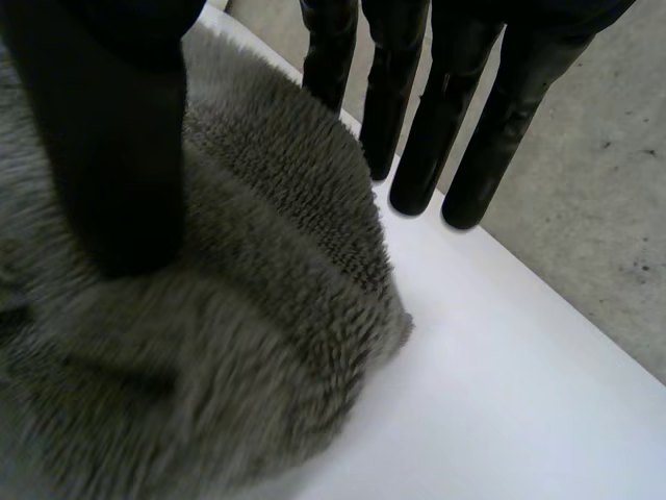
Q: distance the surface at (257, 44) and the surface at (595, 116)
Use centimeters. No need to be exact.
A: ~52 cm
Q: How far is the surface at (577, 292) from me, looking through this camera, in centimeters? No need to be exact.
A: ~45 cm
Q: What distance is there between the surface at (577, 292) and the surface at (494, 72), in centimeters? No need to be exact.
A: ~27 cm
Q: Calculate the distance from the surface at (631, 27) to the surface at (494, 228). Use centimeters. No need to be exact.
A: ~24 cm
